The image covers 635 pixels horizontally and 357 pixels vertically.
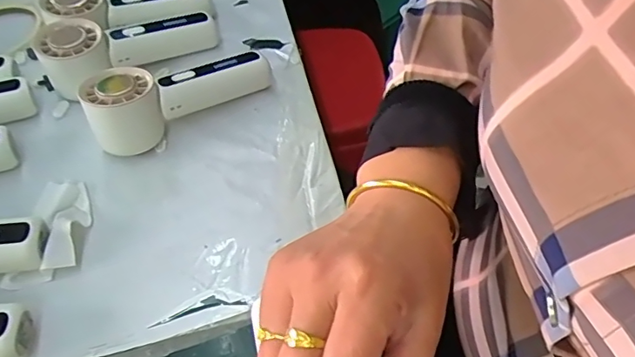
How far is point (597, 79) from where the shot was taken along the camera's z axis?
0.164 meters

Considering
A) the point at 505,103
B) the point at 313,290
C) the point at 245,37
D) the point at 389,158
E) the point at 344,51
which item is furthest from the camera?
the point at 344,51

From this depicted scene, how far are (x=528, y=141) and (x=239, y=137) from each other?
0.965 feet

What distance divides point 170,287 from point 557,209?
0.271 meters

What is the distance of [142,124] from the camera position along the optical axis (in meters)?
0.409

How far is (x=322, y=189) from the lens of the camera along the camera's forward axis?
1.327ft

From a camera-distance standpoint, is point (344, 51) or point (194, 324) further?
point (344, 51)

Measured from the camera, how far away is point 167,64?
0.500 metres

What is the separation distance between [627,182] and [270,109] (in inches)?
13.39

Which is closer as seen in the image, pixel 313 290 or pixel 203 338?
pixel 313 290

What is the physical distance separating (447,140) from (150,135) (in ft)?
0.810

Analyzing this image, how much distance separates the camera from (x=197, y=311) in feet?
1.144

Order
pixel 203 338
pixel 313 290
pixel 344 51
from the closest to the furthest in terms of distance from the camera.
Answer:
pixel 313 290 < pixel 203 338 < pixel 344 51

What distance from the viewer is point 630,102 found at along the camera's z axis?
0.508 feet

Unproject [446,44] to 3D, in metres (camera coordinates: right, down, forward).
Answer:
(0.081, -0.084, 0.324)

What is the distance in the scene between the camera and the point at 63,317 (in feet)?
1.156

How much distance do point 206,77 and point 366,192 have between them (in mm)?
211

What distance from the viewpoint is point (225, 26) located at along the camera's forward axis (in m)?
0.538

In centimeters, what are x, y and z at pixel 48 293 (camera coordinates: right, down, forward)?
(-19.0, 8.1, 36.4)

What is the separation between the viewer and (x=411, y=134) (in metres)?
0.295

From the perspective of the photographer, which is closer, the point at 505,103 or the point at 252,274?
the point at 505,103

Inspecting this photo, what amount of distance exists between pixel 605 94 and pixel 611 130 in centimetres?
1.2

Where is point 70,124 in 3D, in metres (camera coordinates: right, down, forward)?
(-0.220, -0.048, 0.460)
